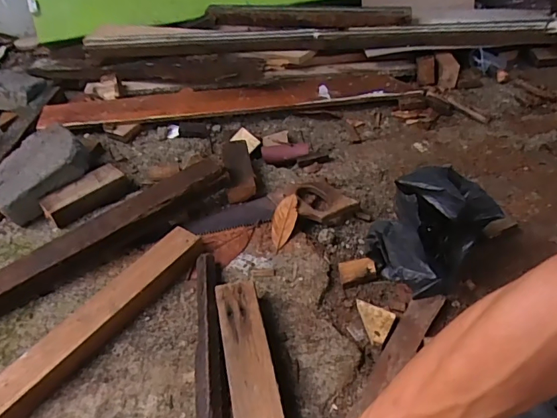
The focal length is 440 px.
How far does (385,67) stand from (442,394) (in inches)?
36.50

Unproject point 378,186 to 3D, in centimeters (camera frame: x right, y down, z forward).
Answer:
(19.5, -4.3, 86.0)

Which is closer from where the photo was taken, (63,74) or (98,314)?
(98,314)

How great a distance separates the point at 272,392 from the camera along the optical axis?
1.771 ft

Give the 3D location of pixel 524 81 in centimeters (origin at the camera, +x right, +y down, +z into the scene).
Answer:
(61.7, -31.8, 110.7)

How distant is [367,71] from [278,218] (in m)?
0.51

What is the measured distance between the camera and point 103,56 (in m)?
1.06

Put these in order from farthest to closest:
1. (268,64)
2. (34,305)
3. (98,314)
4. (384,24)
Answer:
(384,24), (268,64), (34,305), (98,314)

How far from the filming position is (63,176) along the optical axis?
84.5 centimetres

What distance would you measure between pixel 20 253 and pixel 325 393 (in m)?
0.60

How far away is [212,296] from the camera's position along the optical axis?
0.66 metres

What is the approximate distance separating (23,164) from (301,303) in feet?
1.96

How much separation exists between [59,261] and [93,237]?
0.06m

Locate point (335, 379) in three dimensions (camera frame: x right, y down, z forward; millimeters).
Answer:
(76, 229, 593)

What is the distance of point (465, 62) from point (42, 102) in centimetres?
105.0

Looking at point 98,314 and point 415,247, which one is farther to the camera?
point 98,314

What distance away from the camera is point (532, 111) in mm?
1018

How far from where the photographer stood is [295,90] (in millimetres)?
1043

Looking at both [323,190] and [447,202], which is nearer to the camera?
[447,202]

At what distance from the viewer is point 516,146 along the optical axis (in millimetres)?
908

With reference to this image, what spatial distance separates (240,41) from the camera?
1.06 meters

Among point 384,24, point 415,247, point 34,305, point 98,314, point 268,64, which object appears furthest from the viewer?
point 384,24

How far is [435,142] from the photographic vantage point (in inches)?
36.80
